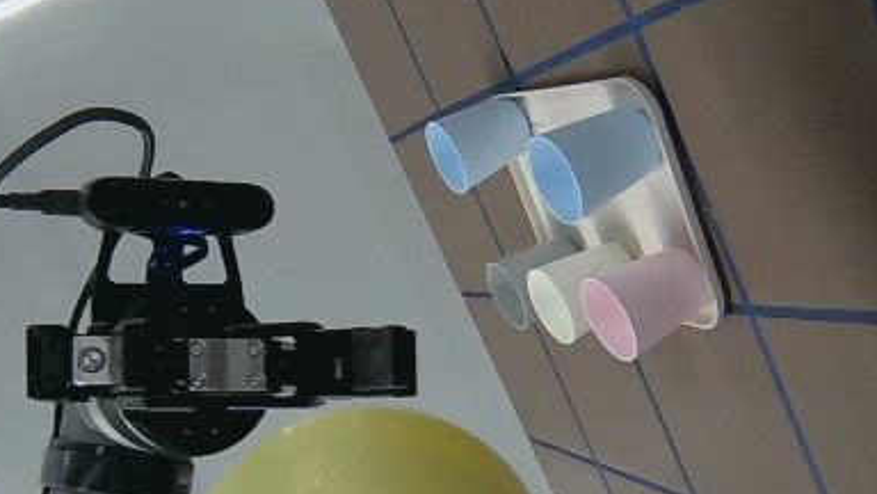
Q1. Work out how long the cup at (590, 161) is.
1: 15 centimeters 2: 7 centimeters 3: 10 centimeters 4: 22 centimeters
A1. 3

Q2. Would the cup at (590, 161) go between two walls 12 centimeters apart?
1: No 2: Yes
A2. 2

